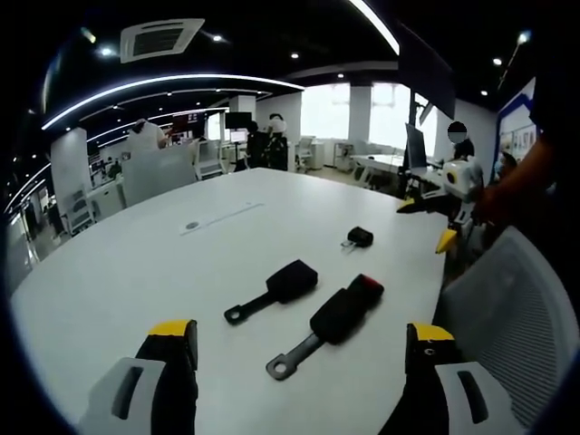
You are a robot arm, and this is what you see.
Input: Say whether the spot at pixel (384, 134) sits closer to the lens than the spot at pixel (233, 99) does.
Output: yes
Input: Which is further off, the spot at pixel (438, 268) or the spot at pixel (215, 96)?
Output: The farther one is the spot at pixel (215, 96).
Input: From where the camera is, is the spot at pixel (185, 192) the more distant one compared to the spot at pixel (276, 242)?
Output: yes
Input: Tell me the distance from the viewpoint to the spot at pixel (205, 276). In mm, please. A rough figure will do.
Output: The spot at pixel (205, 276) sits about 325 millimeters away.
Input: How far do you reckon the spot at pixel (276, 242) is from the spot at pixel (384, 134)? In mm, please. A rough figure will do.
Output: Roughly 4449 millimeters.
